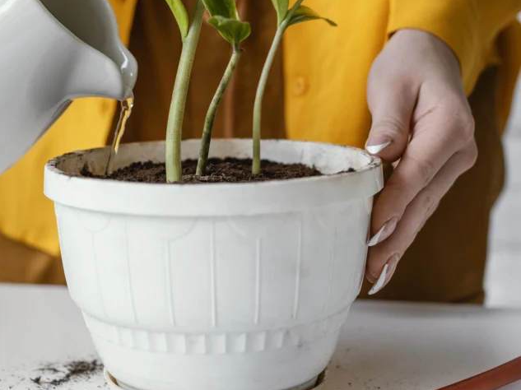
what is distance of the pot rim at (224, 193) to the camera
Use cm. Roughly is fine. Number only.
63

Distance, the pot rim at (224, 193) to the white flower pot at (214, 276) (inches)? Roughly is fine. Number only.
2

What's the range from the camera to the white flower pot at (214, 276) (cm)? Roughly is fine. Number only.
64

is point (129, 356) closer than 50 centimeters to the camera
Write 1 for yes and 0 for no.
0

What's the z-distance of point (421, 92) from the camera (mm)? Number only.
805

